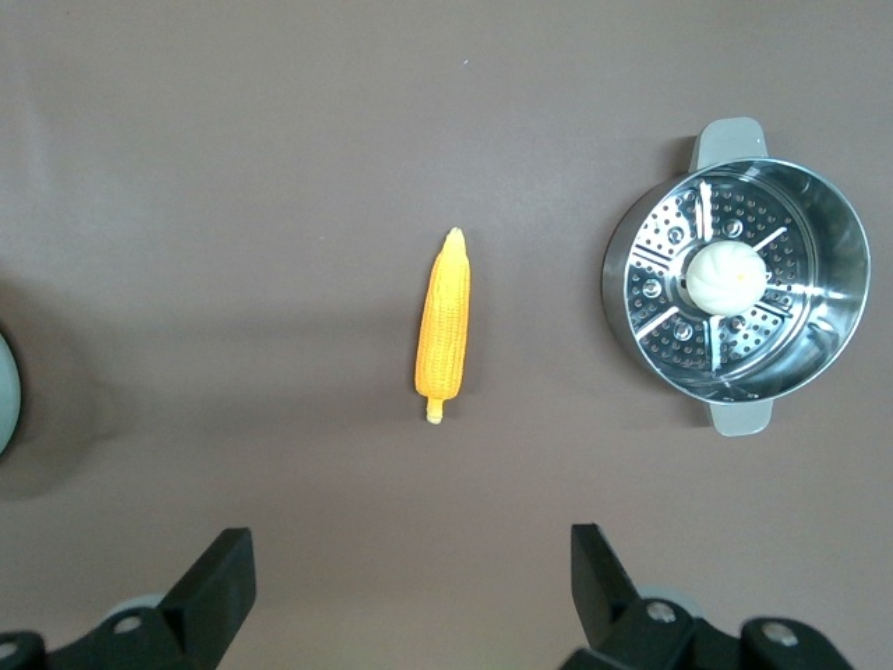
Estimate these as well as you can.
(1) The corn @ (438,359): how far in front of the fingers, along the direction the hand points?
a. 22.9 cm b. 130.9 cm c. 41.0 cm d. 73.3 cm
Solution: c.
